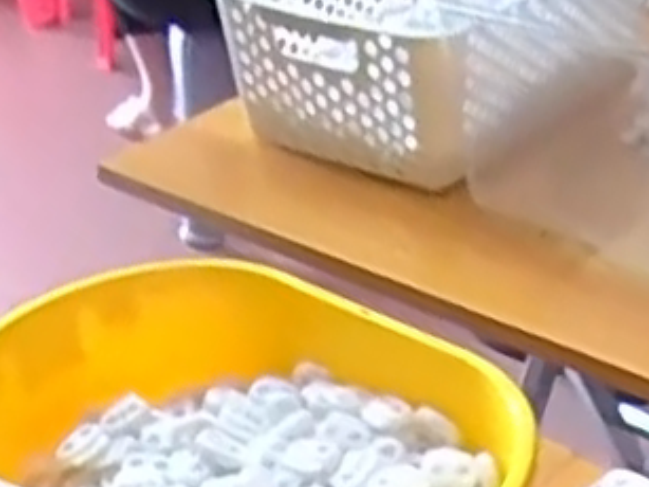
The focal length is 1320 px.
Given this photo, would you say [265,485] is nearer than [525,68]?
Yes

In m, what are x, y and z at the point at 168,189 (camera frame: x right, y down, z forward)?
(-0.103, -0.035, 0.897)

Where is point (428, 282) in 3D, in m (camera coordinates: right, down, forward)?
(0.060, 0.023, 0.767)

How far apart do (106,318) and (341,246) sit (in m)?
0.25

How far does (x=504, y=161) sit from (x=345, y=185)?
4.47 inches

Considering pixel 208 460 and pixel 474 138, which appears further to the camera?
pixel 474 138

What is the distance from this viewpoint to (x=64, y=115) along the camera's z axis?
2326 millimetres

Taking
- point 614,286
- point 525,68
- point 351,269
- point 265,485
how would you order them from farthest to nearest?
point 525,68
point 351,269
point 614,286
point 265,485

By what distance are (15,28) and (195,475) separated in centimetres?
231.7

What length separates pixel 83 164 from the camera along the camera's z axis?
215.7cm

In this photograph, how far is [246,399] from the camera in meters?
0.56

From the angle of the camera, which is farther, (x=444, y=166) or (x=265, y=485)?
(x=444, y=166)

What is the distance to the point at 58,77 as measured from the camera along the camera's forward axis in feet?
8.07

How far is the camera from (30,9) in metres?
2.75

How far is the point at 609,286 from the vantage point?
0.71 m

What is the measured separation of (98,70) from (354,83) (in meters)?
1.58

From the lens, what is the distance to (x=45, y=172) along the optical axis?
2279mm

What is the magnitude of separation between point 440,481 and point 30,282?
162.9 centimetres

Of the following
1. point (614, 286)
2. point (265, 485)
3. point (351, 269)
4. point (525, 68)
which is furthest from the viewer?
point (525, 68)

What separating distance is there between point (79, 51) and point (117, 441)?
2.01 m

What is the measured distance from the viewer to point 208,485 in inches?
20.19

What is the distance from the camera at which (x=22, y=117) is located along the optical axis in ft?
8.06

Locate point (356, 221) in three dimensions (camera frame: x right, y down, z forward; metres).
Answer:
(0.020, -0.014, 0.835)
